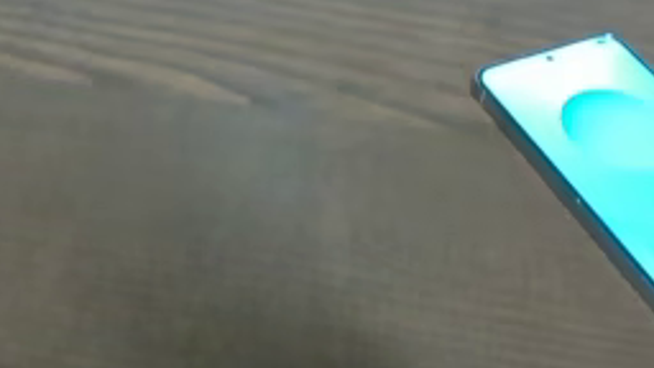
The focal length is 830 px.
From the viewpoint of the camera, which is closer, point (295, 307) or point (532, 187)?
point (295, 307)

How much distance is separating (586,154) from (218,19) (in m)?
0.154

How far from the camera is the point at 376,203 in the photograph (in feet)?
0.937

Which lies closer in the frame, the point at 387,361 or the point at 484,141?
the point at 387,361

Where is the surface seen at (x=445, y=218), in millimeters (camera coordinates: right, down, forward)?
(40, 12, 285)

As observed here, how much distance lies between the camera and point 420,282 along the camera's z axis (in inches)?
10.44

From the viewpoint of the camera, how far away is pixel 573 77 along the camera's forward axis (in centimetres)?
32.9

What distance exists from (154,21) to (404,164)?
4.75 inches

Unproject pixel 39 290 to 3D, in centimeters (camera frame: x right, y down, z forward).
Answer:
(-8.8, 3.2, 24.6)

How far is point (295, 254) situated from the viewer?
0.876 feet

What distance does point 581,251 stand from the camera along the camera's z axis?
0.927 feet

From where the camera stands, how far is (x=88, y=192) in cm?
27.3

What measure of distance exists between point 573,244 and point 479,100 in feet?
0.235

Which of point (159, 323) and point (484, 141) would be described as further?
point (484, 141)

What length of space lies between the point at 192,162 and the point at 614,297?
0.146 metres

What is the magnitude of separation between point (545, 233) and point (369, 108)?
0.080m

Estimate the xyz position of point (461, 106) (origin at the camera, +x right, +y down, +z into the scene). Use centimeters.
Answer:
(5.1, -3.0, 32.4)

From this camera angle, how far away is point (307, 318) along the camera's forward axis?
25.1cm

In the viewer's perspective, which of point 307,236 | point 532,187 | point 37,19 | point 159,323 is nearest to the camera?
point 159,323

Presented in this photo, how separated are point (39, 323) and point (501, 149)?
174 millimetres

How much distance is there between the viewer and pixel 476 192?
29.4cm

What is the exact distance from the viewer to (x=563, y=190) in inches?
11.61

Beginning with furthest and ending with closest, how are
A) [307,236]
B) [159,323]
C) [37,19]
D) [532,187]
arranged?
[37,19]
[532,187]
[307,236]
[159,323]
